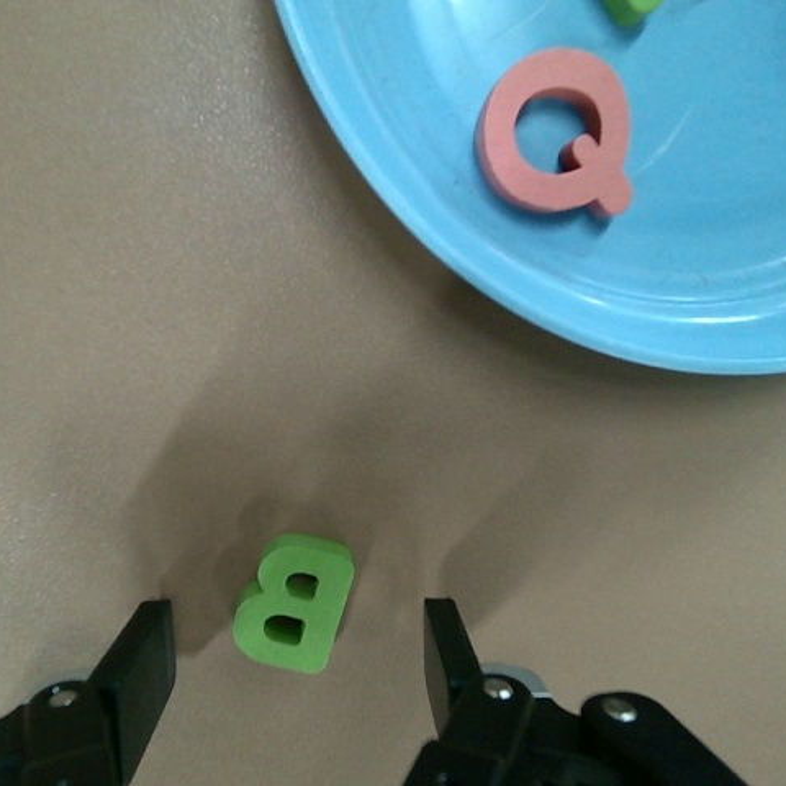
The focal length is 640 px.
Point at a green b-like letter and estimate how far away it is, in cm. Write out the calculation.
Pixel: (290, 613)
Opposite edges: (272, 666), (312, 537)
Size in pixels = √((312 - 272)² + (666 - 537)²) = 135 px
Real size ≈ 3.3 cm
Distance from the camera = focal length · real size / size in pixels = 640 · 3.3 / 135 = 15.6 cm
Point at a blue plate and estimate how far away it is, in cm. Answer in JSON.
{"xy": [726, 274], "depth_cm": 14.5}
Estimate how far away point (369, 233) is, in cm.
14.5
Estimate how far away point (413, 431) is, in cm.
15.3
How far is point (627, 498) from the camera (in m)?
0.16
